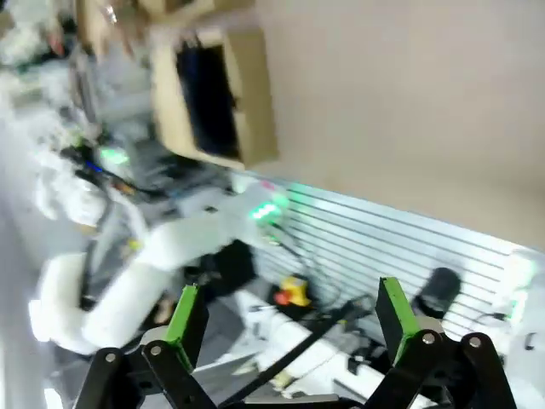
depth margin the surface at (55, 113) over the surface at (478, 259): 14 ft
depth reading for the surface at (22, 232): 15 ft
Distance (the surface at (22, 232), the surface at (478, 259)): 22 ft
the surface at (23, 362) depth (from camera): 7 ft
